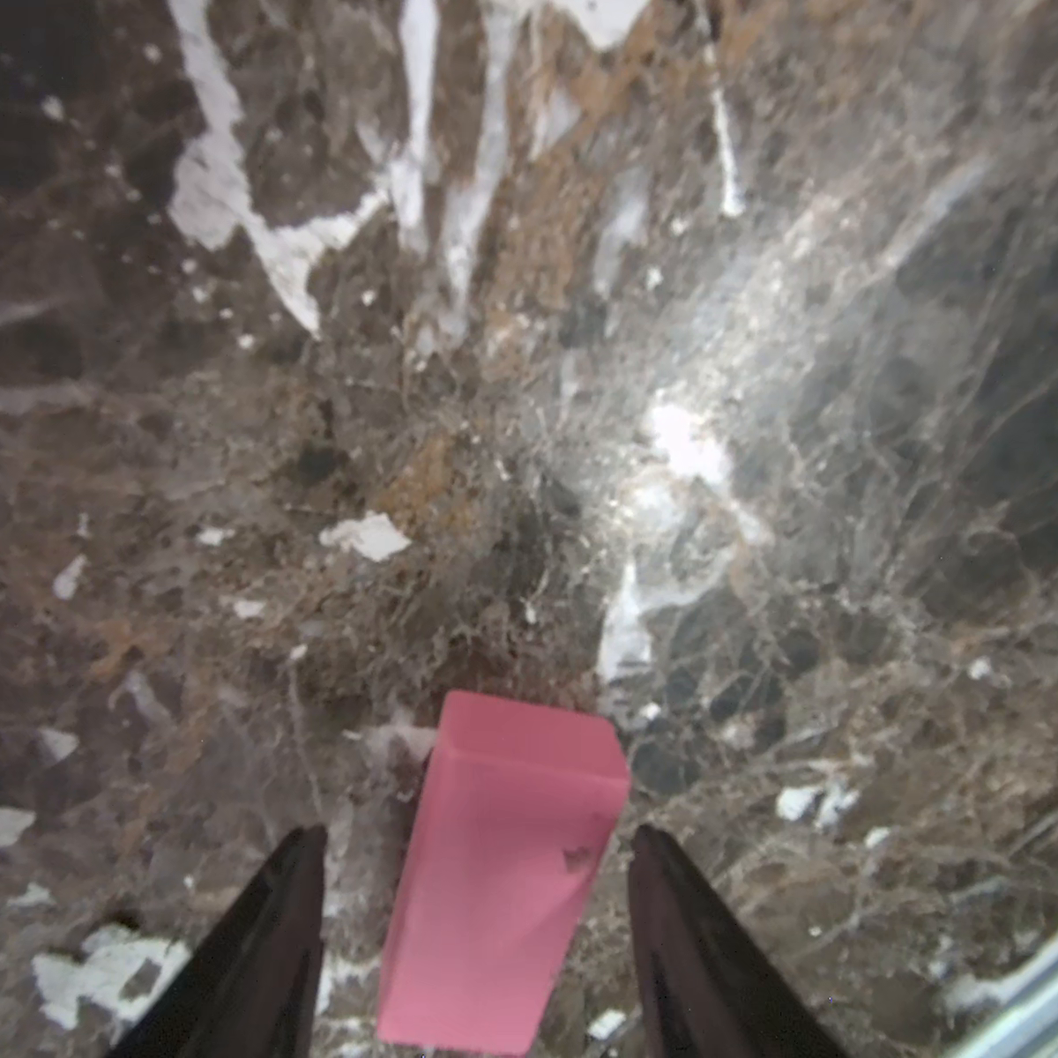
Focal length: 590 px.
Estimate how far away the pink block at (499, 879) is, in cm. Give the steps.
Physical size: about 3.0 cm
Edge pixels: (407, 857), (585, 901)
Apparent size = sqrt((585 - 407)^2 + (901 - 857)^2) = 183 px
Distance from the camera = focal length * physical size / apparent size = 590 * 3.0 / 183 = 9.7 cm
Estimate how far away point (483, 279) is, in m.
0.08
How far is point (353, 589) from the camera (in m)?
0.09
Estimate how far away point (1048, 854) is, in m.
0.12
